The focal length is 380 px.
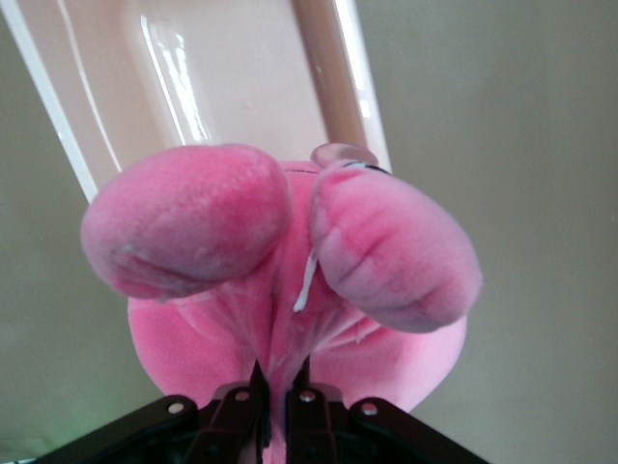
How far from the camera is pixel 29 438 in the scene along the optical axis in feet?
1.92

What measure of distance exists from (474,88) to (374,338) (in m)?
0.34

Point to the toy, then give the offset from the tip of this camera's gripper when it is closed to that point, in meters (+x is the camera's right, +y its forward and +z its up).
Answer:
(194, 217), offset (-0.032, -0.027, 0.065)

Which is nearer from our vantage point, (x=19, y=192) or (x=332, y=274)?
(x=332, y=274)

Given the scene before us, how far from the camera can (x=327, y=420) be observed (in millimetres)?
108

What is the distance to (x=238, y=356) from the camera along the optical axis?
0.18 m

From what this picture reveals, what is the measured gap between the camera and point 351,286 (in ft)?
0.48

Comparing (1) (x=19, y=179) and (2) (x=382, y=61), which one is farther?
(1) (x=19, y=179)

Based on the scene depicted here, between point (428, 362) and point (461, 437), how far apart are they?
44.7cm

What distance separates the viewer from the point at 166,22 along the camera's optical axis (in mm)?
371

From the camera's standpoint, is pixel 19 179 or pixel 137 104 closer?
pixel 137 104

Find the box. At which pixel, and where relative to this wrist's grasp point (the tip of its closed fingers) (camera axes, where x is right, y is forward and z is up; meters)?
(242, 78), offset (-0.060, 0.219, 0.219)

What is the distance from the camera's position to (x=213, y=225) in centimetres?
14.0

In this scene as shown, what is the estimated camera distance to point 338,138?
1.304 ft

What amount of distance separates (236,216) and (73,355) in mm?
528

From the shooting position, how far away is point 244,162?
154 millimetres

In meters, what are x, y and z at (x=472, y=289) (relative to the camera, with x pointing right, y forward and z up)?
(0.066, 0.153, -0.023)

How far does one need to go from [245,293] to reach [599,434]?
2.014 feet

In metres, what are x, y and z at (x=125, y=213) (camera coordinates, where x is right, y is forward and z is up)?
(-0.071, 0.141, 0.008)
